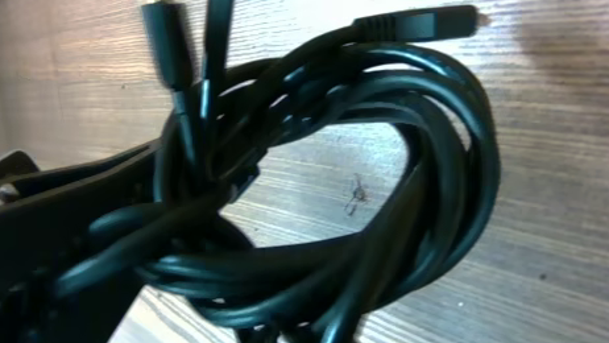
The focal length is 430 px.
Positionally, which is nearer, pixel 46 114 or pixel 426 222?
pixel 426 222

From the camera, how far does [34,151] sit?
0.623 metres

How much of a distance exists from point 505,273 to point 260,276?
0.141 meters

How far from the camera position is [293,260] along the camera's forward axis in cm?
9.5

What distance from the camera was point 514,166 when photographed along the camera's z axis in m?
0.182

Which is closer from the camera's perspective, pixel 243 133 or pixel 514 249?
pixel 243 133

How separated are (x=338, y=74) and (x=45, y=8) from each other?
519 mm

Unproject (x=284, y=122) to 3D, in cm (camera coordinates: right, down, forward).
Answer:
(-0.6, -1.5, 12.9)

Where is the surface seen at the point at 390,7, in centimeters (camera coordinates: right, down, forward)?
(4.2, -7.9, 21.0)

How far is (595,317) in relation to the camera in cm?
16.9

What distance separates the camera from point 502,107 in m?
0.182

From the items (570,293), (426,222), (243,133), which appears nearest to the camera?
(426,222)

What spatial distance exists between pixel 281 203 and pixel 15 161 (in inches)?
5.87

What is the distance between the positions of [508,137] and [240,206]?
19.2 centimetres

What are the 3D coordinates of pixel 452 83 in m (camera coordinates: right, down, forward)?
(0.037, -0.022, 0.107)

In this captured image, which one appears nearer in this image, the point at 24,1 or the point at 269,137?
the point at 269,137

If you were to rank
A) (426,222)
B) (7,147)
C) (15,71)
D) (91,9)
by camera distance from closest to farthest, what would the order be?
(426,222) → (91,9) → (15,71) → (7,147)

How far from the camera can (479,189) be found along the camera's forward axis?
103mm

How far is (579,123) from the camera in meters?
0.164

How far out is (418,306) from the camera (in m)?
0.224

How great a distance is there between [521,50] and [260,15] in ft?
0.518

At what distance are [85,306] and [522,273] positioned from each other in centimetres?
17.2

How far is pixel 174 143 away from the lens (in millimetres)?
117
